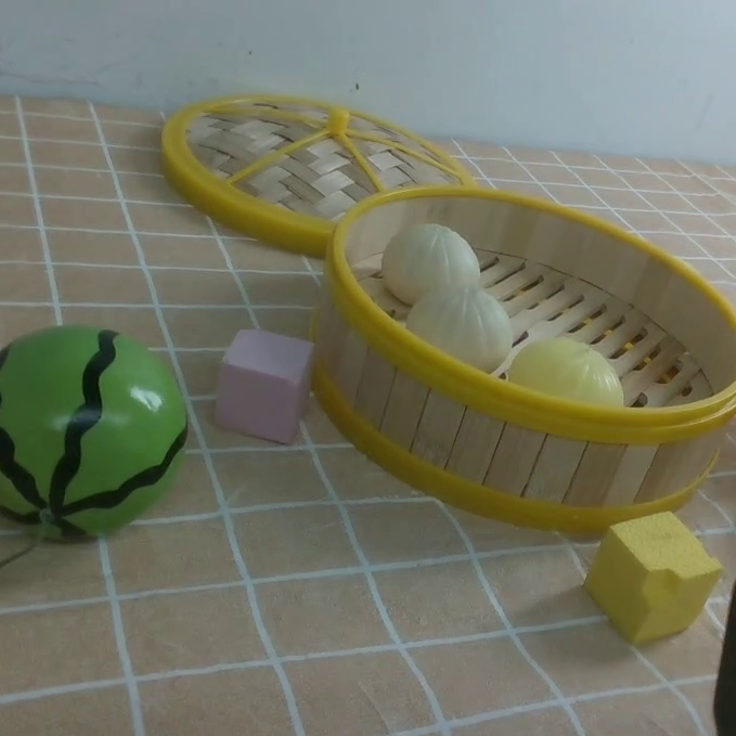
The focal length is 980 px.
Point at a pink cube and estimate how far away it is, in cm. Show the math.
Position in the image: (265, 366)
Edges: (252, 435), (275, 334)
Size in the image = √((275 − 252)² + (435 − 334)²) = 104 px
True size ≈ 4.6 cm
Distance from the camera = focal length × true size ÷ size in the image = 980 × 4.6 ÷ 104 = 43.3 cm
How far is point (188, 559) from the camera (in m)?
0.368
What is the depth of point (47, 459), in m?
0.323
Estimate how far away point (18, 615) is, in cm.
32.9
